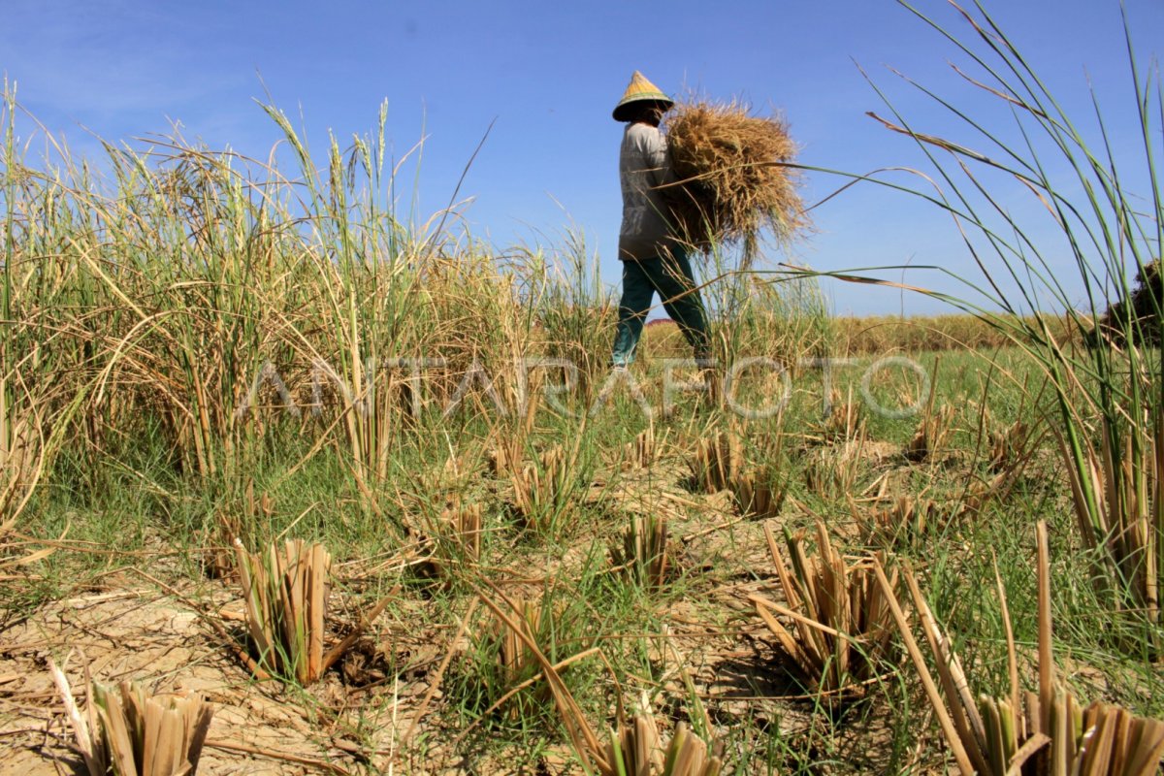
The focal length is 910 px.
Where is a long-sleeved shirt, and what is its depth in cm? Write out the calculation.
Position in the image: (644, 192)
Endpoints: (642, 257), (645, 123)
Apparent span = sqrt((645 - 642)^2 + (257 - 123)^2) = 134 px
True span: about 72.1 cm
Depth = focal length * true span / apparent span = 910 * 72.1 / 134 = 489.6 cm
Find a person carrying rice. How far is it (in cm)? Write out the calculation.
Position in the image: (651, 231)
Endpoints: (636, 72), (699, 366)
Apparent span = sqrt((699 - 636)^2 + (366 - 72)^2) = 301 px
True span: about 162.0 cm
Depth = focal length * true span / apparent span = 910 * 162.0 / 301 = 489.8 cm
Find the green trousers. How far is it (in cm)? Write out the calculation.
Position in the image: (673, 303)
Endpoints: (625, 366), (673, 249)
Apparent span = sqrt((673 - 625)^2 + (366 - 249)^2) = 126 px
True span: about 67.4 cm
Depth = focal length * true span / apparent span = 910 * 67.4 / 126 = 486.8 cm
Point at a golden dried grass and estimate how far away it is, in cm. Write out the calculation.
Position in the image: (733, 174)
Endpoints: (687, 104), (782, 242)
Apparent span = sqrt((782 - 687)^2 + (242 - 104)^2) = 168 px
True span: about 88.8 cm
Depth = focal length * true span / apparent span = 910 * 88.8 / 168 = 481.0 cm
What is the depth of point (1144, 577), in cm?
195.7
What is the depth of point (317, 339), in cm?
303.2
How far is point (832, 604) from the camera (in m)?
1.966
